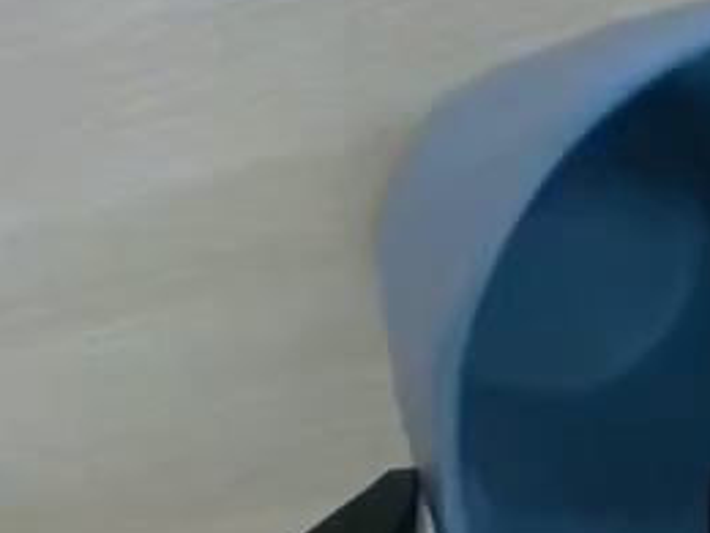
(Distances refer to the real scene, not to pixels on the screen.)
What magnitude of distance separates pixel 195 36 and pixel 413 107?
0.173 ft

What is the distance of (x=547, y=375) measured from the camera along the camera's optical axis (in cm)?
19.2

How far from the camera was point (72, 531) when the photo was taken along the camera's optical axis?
23.8 cm

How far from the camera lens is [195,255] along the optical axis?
22.5cm

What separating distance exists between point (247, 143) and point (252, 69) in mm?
17

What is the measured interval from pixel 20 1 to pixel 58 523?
0.127 m

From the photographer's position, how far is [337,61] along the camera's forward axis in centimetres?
21.8

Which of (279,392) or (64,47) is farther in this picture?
(279,392)

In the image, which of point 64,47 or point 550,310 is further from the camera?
point 64,47

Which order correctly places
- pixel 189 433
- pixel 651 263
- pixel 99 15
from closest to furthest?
pixel 651 263 < pixel 99 15 < pixel 189 433

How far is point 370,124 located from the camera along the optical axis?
0.728ft

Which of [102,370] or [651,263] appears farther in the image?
[102,370]

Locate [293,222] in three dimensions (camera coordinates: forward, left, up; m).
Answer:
(0.226, 0.014, 0.010)

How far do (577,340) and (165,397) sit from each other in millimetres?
107

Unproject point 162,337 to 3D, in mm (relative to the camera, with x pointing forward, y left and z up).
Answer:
(229, 47, -18)

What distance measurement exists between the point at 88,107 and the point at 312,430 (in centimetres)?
9.6

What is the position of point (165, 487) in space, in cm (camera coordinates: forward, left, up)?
(23.8, 4.9, -5.9)

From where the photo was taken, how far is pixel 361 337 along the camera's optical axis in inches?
9.21

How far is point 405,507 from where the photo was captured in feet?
0.299

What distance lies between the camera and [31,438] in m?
0.231

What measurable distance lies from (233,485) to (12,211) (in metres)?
0.087

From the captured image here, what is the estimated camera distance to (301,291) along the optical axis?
23.0 cm

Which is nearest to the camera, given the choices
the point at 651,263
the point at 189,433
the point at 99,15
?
the point at 651,263
